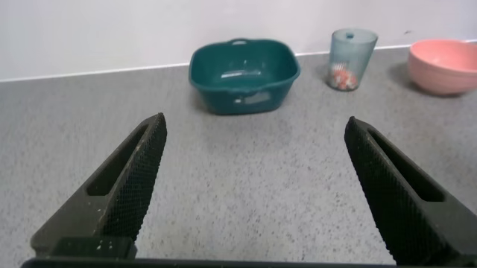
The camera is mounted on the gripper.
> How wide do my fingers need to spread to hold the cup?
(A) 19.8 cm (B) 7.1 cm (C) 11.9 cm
(B)
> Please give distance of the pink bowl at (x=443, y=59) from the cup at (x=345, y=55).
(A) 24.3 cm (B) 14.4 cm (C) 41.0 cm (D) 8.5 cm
(A)
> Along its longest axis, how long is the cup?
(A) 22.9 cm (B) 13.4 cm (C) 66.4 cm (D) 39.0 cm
(B)
